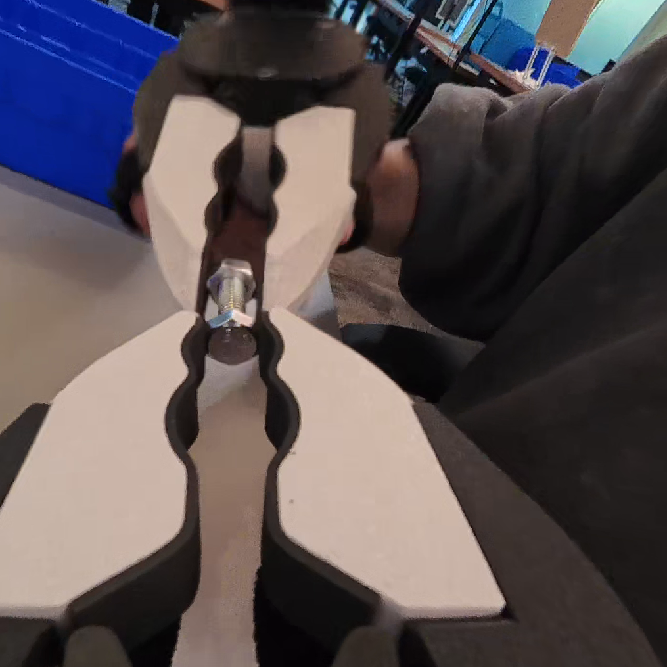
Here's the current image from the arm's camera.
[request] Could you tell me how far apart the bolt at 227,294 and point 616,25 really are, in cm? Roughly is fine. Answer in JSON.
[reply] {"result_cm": 561}
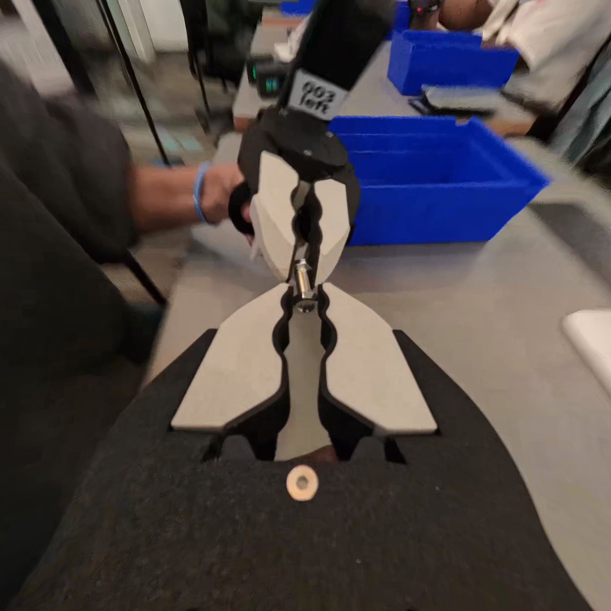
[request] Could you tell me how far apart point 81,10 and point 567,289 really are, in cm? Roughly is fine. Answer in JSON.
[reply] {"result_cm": 513}
